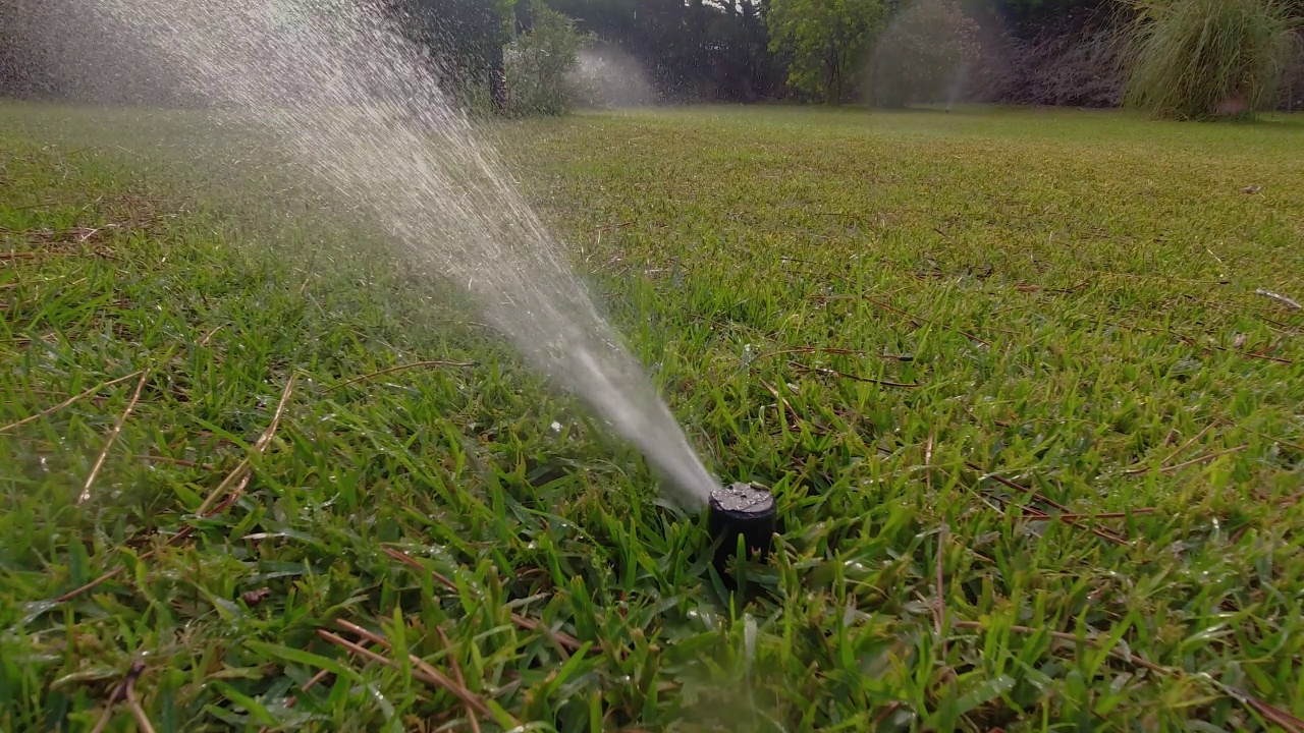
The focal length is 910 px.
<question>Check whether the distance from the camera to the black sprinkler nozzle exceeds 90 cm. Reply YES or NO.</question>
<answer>NO.</answer>
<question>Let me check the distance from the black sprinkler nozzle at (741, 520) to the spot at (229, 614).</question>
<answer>The distance is about 30.1 cm.</answer>
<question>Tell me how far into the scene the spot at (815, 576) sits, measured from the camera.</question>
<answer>It's roughly 54.9 cm from the lens.</answer>
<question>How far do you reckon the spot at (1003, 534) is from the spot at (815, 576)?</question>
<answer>Looks like 12.3 cm.</answer>
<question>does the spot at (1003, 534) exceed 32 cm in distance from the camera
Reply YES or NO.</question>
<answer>YES.</answer>
